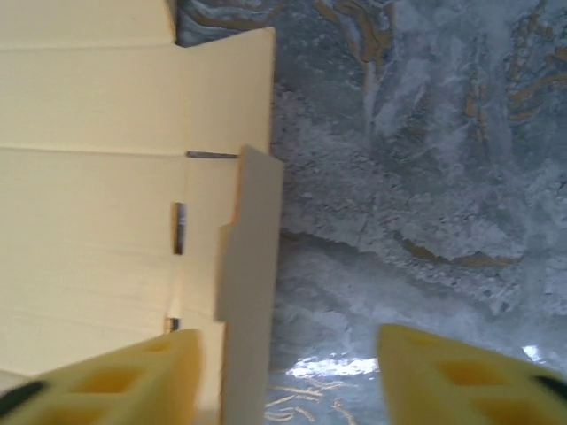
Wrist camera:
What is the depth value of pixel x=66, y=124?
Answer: The photo places pixel x=66, y=124 at a depth of 142 mm.
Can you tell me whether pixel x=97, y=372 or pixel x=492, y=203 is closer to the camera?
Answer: Between pixel x=97, y=372 and pixel x=492, y=203, the one closer to the camera is pixel x=97, y=372.
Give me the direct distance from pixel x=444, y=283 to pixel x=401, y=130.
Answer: Measured in 3D, the distance from pixel x=444, y=283 to pixel x=401, y=130 is 54 mm.
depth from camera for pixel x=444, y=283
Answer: The distance between the camera and pixel x=444, y=283 comes out to 117 mm.
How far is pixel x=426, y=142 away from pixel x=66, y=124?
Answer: Pixel x=426, y=142 and pixel x=66, y=124 are 140 mm apart.
